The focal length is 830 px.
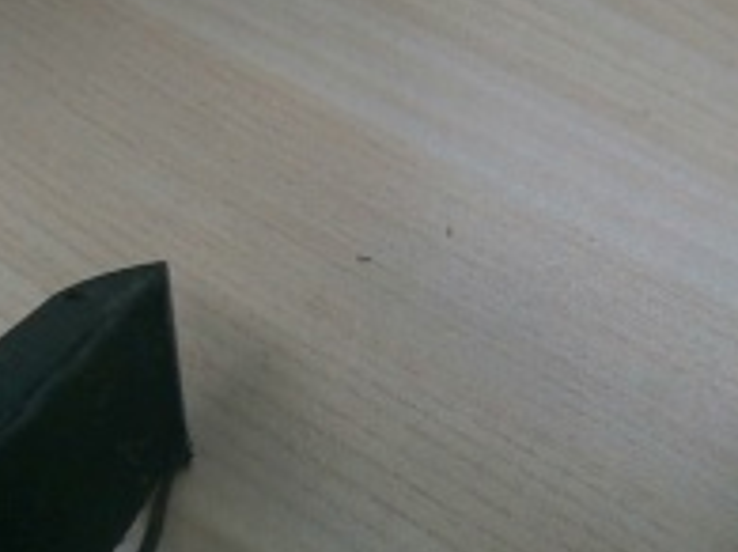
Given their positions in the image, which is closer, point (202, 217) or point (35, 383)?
point (35, 383)

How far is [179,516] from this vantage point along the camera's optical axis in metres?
0.100

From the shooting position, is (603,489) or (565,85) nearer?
(603,489)

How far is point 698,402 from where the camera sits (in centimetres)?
9.9

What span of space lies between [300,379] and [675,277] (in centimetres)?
5.1

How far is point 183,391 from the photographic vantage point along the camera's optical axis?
97mm

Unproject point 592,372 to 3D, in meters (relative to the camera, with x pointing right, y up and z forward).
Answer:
(0.028, -0.012, 0.102)

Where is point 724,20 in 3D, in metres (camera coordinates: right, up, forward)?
(0.057, 0.041, 0.125)

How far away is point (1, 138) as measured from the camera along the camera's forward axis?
0.128 m

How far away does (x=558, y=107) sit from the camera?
4.75 inches

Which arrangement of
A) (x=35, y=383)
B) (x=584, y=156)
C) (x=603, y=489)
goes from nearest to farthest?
(x=35, y=383) → (x=603, y=489) → (x=584, y=156)

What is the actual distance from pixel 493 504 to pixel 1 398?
2.18 inches

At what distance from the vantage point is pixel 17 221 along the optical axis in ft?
0.397

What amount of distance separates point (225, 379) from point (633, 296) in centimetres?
5.4

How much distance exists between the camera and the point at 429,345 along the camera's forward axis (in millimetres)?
106

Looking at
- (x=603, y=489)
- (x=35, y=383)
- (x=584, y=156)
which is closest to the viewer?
(x=35, y=383)

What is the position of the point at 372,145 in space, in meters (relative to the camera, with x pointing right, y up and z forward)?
(0.001, 0.019, 0.121)

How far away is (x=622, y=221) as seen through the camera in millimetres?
111

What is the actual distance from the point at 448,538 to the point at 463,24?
7.9cm

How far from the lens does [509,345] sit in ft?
0.344

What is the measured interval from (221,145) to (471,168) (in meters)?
0.037

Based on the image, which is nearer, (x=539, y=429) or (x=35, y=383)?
(x=35, y=383)
